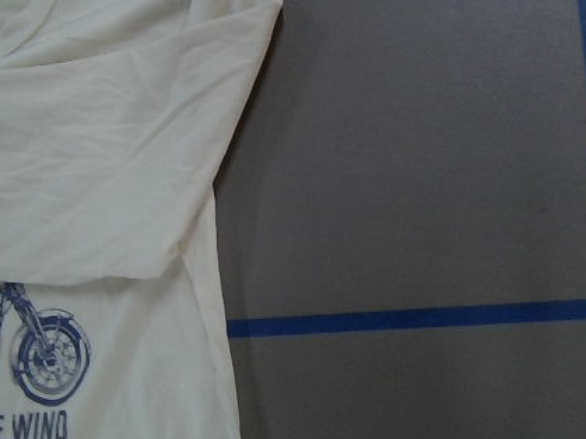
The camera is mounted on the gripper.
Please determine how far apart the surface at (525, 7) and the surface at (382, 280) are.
About 16.7 centimeters.
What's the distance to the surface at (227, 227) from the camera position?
About 37.0 centimeters.
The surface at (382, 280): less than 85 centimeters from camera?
Yes.
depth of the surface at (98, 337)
About 37.5 centimeters.
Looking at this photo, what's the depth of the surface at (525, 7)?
About 34.2 centimeters.
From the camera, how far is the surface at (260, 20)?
About 35.4 centimeters.
